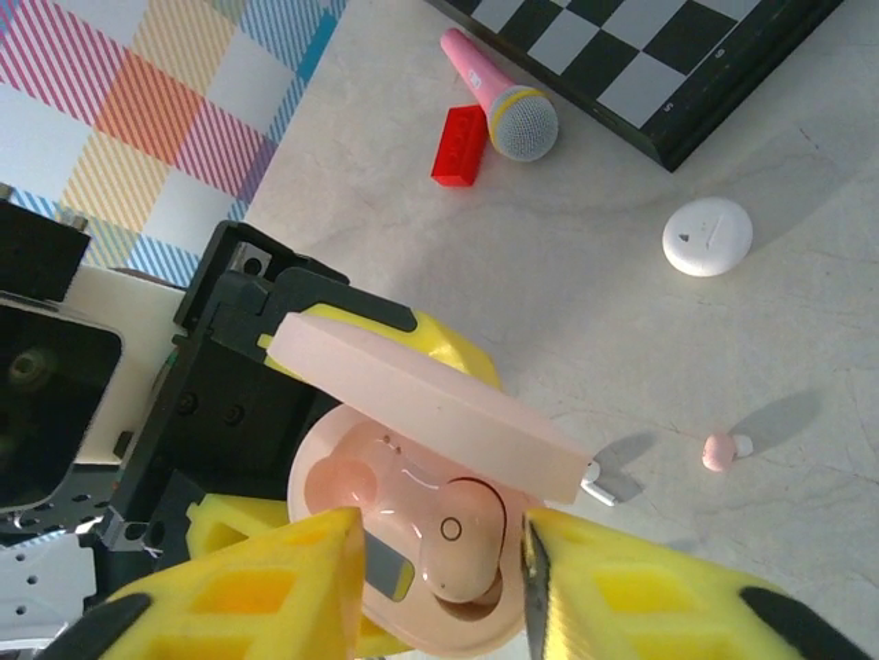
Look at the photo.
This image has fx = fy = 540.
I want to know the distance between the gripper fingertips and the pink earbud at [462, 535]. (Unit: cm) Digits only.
0.6

